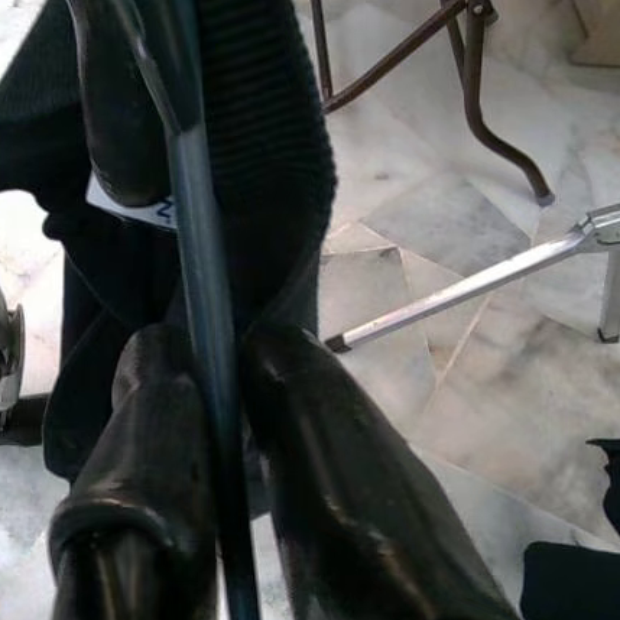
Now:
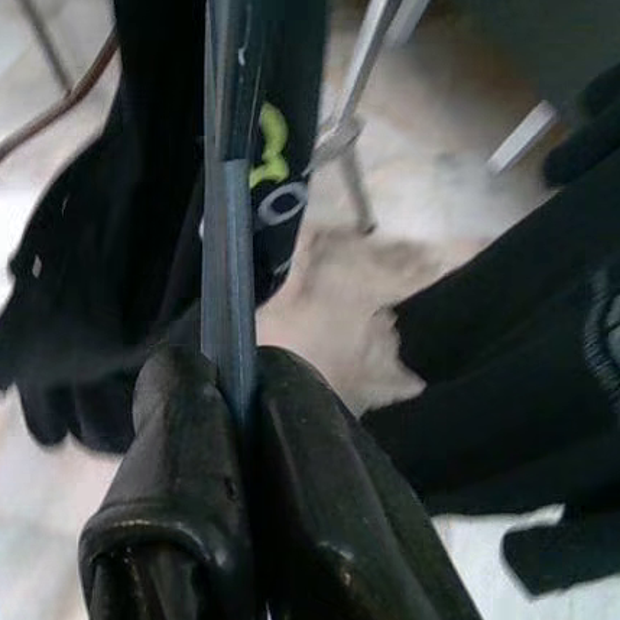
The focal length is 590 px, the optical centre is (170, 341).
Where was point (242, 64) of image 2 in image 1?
moved
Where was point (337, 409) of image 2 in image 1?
on the gripper
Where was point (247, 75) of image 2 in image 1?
moved
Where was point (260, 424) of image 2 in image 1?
on the gripper
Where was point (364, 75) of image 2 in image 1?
out of view
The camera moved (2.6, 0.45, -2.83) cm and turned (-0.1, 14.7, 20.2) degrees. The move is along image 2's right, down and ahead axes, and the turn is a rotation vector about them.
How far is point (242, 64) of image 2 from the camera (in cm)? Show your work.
Same point in image 1: it moved, so can't triangulate
Depth by eye ≈ 10.2 cm
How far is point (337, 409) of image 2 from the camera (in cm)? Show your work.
Same point in image 1: it moves with the camera, so can't triangulate
Depth by eye ≈ 7.3 cm
